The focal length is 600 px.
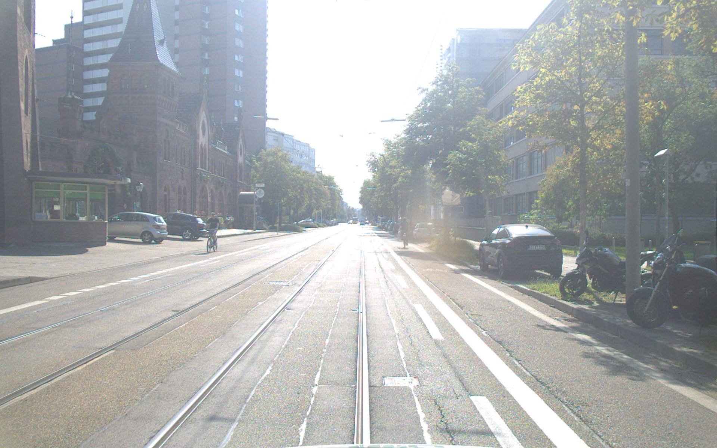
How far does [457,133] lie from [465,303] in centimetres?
2420

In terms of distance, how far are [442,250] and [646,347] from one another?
920 inches

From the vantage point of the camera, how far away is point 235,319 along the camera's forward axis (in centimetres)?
931

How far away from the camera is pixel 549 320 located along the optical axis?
9929 mm

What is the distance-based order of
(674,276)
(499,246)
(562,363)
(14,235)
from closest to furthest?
(562,363), (674,276), (499,246), (14,235)

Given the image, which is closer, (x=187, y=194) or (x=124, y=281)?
(x=124, y=281)

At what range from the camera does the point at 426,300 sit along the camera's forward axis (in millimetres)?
11813

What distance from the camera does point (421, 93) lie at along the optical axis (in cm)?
3842

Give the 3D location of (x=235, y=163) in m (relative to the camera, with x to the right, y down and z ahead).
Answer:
(-14.97, -6.34, 70.15)

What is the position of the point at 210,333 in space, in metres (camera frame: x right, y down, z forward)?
(-2.04, 1.43, 7.97)

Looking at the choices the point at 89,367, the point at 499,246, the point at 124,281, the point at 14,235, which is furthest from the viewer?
the point at 14,235

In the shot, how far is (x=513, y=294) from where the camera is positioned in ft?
44.6

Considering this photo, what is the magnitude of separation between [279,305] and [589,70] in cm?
879

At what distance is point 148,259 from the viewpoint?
78.1ft

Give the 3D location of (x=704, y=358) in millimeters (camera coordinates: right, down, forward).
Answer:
(3975, 1543, 7037)

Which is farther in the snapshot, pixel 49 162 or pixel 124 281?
pixel 49 162

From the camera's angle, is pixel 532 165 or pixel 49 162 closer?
pixel 49 162

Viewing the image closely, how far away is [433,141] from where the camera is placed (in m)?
34.8

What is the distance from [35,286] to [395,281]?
28.3 ft

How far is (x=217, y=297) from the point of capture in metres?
11.8

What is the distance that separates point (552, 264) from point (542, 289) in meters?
4.01

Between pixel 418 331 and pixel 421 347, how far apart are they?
1.07m

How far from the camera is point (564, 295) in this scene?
12.4 meters
